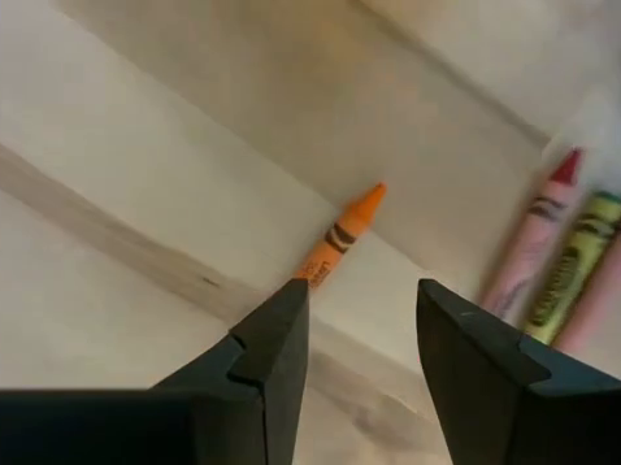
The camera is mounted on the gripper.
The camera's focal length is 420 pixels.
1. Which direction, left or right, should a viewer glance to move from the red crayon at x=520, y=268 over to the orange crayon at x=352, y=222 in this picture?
Left
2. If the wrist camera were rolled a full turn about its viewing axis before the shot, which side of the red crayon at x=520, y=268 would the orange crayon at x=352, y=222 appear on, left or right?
Left
